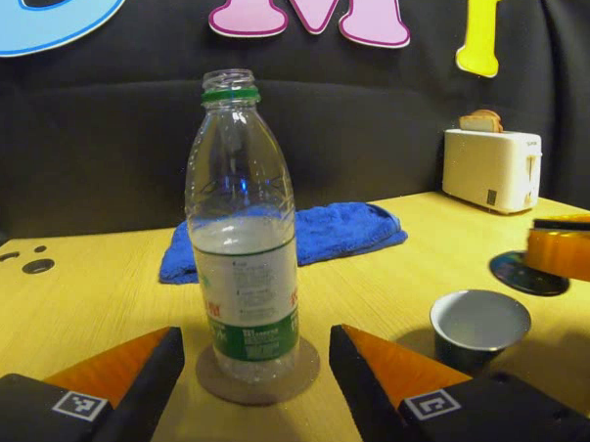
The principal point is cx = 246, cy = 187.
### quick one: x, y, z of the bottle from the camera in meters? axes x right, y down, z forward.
(-0.006, 0.006, 0.142)

